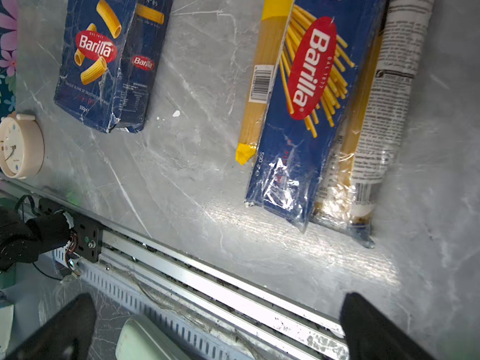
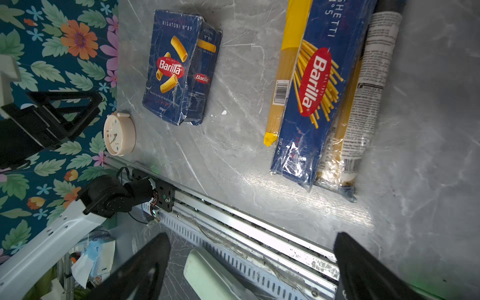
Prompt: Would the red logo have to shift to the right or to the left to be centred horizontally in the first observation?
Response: Left.

